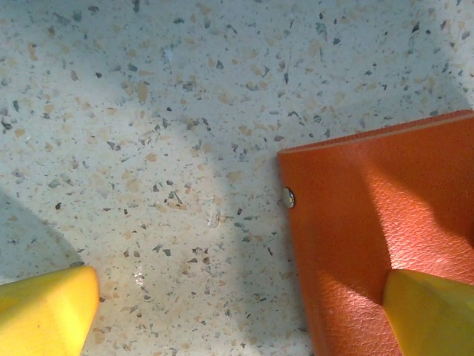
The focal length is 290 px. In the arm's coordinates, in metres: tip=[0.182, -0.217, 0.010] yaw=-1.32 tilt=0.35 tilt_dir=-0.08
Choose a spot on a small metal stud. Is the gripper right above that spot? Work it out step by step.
Small metal stud: pixel (288, 197)
Spot straight below the gripper: (239, 276)
Error right in the picture ~ 0.014 m
Error up in the picture ~ 0.028 m
Picture right, in the arm's axes = (cos(yaw), sin(yaw)) = (cos(-1.32), sin(-1.32)) = (0.248, -0.969)
Picture up, in the arm's axes = (-sin(yaw), cos(yaw)) = (0.969, 0.248)
Move = error right * picture right + error up * picture up = 0.014 * (0.248, -0.969) + 0.028 * (0.969, 0.248) = (0.031, -0.007) m
Target = tip + move = (0.182, -0.217) + (0.031, -0.007) = (0.213, -0.224) m
Distance to move = sqrt(0.031**2 + (-0.007)**2) = 0.032 m
Lined up (within 0.02 m)? 0.032 >= 0.02, so no
